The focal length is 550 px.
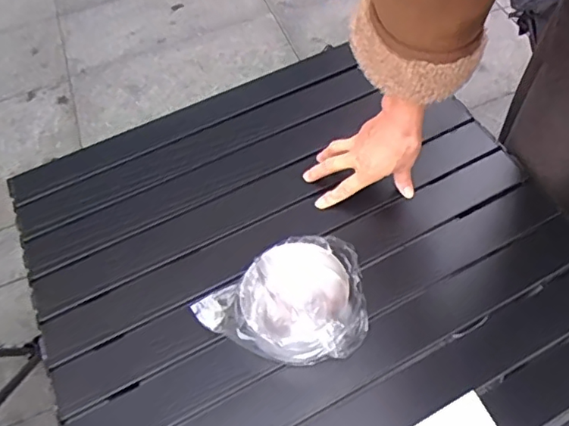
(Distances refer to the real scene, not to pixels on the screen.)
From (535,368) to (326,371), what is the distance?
210 mm

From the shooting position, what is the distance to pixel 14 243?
1.250 metres

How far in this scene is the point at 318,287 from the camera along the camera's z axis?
0.592 meters

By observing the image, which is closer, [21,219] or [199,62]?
[21,219]

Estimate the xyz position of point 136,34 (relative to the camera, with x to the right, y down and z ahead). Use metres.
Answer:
(-0.411, -0.506, 1.582)

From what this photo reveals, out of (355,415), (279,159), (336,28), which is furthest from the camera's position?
(336,28)

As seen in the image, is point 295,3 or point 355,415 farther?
point 295,3

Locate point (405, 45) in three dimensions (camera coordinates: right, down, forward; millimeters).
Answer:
(103, -143, 448)

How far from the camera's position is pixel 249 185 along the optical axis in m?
0.713

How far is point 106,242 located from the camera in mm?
697

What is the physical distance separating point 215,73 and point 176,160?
2.480ft

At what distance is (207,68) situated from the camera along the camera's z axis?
1.463 m

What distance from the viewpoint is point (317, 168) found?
0.673 meters

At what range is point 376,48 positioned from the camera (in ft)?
1.535

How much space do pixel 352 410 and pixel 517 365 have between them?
0.173 meters

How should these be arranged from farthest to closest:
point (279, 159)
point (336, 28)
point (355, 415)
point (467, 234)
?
point (336, 28) > point (279, 159) > point (467, 234) > point (355, 415)

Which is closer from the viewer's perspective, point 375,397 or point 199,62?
point 375,397

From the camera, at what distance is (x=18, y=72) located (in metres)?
1.576

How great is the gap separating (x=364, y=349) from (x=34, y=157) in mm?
1123

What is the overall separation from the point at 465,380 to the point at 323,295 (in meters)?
0.169

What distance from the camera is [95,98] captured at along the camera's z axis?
4.836ft

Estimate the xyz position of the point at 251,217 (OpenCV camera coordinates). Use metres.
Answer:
(-0.038, 0.005, 0.685)

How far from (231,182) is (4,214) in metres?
0.795
